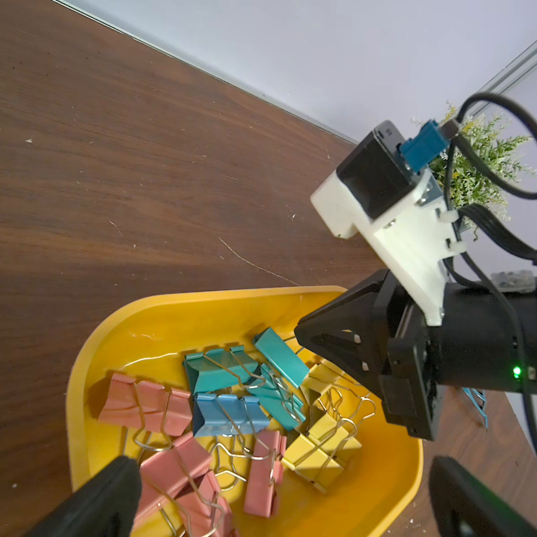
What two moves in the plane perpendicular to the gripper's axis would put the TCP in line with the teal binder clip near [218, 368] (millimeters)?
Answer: left 45 millimeters; down 59 millimeters
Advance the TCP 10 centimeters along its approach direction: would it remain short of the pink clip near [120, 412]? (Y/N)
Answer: N
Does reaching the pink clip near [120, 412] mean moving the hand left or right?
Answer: left
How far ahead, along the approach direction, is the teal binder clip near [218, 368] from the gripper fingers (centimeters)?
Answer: around 11.2 centimeters
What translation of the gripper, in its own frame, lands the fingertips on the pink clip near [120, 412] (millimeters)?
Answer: left 96 millimeters; down 54 millimeters; forward 68 millimeters
